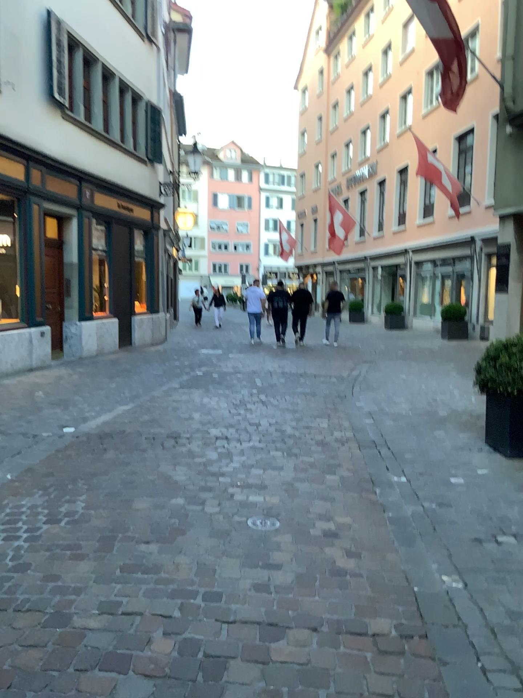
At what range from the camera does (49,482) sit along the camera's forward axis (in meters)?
4.02

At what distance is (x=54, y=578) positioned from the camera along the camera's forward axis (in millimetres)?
2611

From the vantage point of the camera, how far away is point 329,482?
4086mm

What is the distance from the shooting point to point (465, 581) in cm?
276

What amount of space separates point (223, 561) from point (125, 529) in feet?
2.17

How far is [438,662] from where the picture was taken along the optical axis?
211cm

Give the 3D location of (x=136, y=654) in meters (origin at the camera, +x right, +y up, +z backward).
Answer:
(-0.44, -1.10, -2.04)

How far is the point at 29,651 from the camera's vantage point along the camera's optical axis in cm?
207

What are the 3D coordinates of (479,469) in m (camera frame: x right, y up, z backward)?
(1.69, -0.98, -4.48)

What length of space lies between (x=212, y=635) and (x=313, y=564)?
0.77 meters

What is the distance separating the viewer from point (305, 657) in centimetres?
206

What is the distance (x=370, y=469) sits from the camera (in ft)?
14.6

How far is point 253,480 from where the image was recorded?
13.3 ft

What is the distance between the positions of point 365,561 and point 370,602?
387mm

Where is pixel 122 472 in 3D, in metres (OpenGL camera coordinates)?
(-1.00, -0.95, -4.22)
